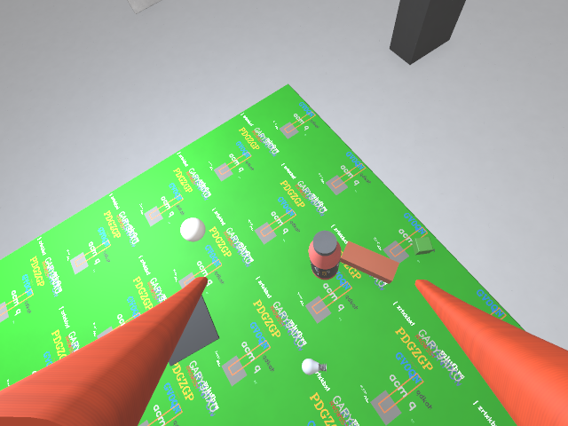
* **closer one (the ball at 193,229, the bottle at 325,255):** The bottle.
* **range to the tile at 195,334:** 0.492 m.
* **the block at 369,262 depth estimate:** 0.479 m.
* **distance camera to point 461,2:** 1.454 m.
* **the bulb at 312,366 depth:** 0.439 m.
* **viewer distance to point 82,121:** 1.775 m.
